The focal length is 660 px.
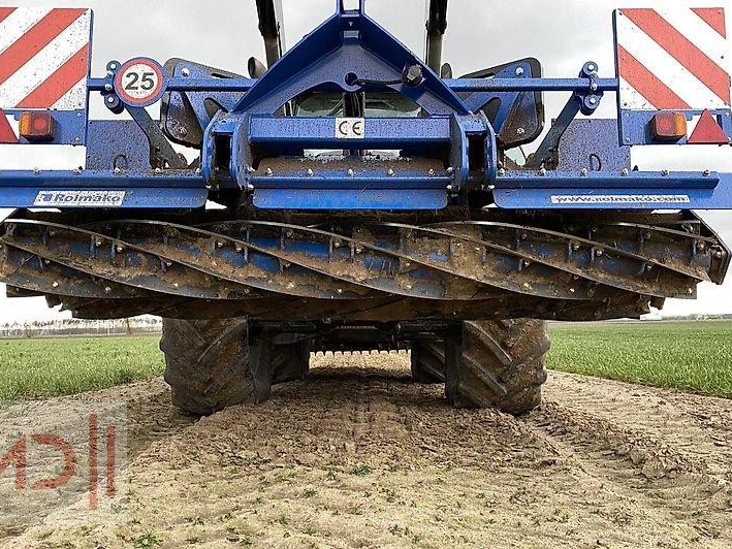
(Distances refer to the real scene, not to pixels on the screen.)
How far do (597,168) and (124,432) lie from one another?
3679 millimetres

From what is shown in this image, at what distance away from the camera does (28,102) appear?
285 cm

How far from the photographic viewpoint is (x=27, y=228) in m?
2.56

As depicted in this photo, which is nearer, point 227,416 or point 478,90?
point 478,90

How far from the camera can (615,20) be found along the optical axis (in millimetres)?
2947

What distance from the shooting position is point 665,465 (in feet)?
11.3

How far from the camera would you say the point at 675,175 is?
2592 millimetres

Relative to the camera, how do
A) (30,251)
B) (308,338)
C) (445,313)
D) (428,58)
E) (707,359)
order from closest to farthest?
(30,251), (445,313), (428,58), (308,338), (707,359)

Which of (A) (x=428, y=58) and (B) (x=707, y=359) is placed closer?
(A) (x=428, y=58)

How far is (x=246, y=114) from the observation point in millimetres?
2676

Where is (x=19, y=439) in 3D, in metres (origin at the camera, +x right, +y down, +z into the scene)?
(-2.45, 1.16, 4.62)

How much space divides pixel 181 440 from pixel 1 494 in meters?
0.94

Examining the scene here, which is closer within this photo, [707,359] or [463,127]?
[463,127]

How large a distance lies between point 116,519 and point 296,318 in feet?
3.80

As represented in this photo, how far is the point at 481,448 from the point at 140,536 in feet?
6.76

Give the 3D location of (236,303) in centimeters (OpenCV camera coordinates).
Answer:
(-57, 13, 289)

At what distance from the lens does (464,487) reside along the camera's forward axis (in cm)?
302

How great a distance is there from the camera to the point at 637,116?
2891 millimetres

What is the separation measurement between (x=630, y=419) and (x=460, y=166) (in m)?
3.75

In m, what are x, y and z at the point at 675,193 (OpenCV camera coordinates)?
(1.20, -0.32, 2.61)

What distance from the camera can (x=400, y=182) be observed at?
101 inches

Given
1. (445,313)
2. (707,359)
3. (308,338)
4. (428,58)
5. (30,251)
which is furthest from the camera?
(707,359)

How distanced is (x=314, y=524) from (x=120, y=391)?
628 centimetres
